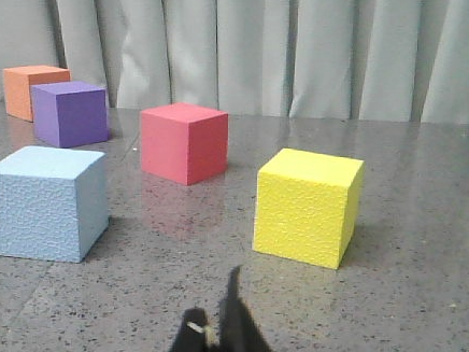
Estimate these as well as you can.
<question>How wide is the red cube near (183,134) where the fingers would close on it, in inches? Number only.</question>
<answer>3.3</answer>
